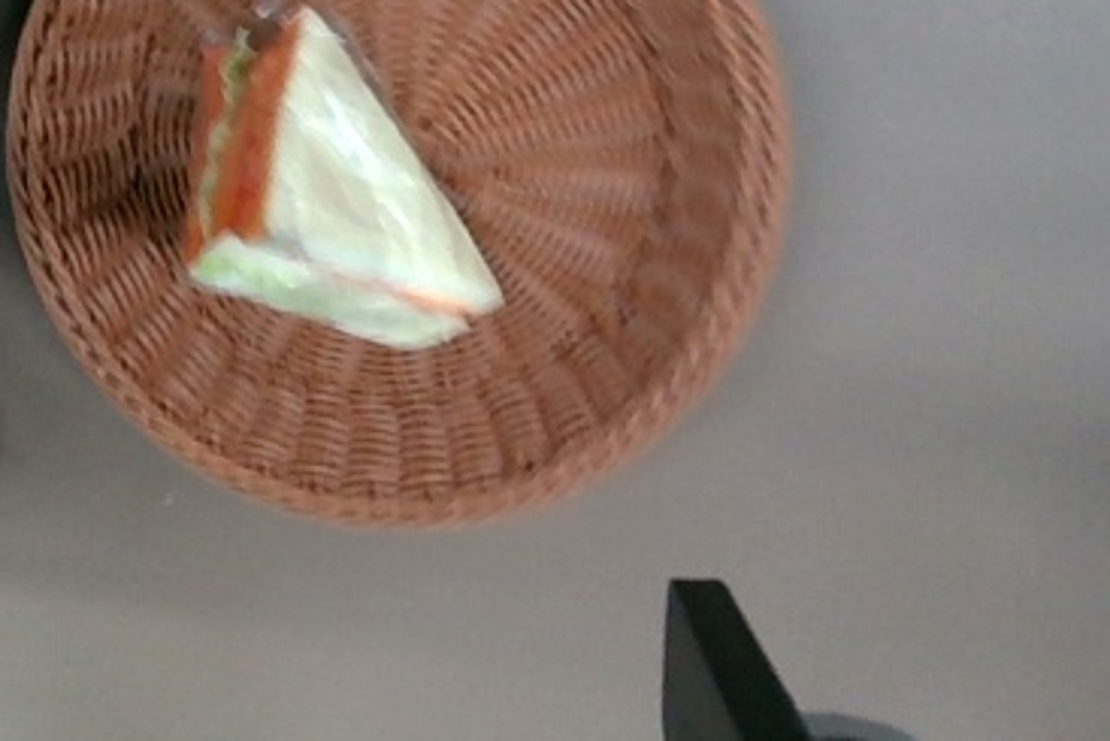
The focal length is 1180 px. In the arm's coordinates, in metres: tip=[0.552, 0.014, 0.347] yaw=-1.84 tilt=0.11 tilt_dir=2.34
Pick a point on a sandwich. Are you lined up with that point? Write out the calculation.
Sandwich: pixel (334, 201)
Where the gripper would land: (427, 140)
Error right in the picture ≈ -0.028 m
Error up in the picture ≈ -0.006 m
Picture right, in the arm's axes = (cos(yaw), sin(yaw)) = (cos(-1.84), sin(-1.84)) = (-0.266, -0.964)
Picture up, in the arm's axes = (-sin(yaw), cos(yaw)) = (0.964, -0.266)
Move = error right × picture right + error up × picture up = -0.028 × (-0.266, -0.964) + (-0.006) × (0.964, -0.266) = (0.002, 0.029) m
Target = tip + move = (0.552, 0.014) + (0.002, 0.029) = (0.554, 0.043) m
Length of the move = √(0.002² + 0.029²) = 0.029 m
Lined up (within 0.02 m)? 0.029 ≥ 0.02, so no
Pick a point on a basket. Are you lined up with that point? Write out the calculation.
Basket: pixel (621, 83)
Where the gripper would land: (427, 140)
Error right in the picture ≈ 0.077 m
Error up in the picture ≈ 0.022 m
Picture right, in the arm's axes = (cos(yaw), sin(yaw)) = (cos(-1.84), sin(-1.84)) = (-0.266, -0.964)
Picture up, in the arm's axes = (-sin(yaw), cos(yaw)) = (0.964, -0.266)
Move = error right × picture right + error up × picture up = 0.077 × (-0.266, -0.964) + 0.022 × (0.964, -0.266) = (0.001, -0.080) m
Target = tip + move = (0.552, 0.014) + (0.001, -0.080) = (0.553, -0.066) m
Length of the move = √(0.001² + (-0.080)²) = 0.080 m
Lined up (within 0.02 m)? 0.080 ≥ 0.02, so no
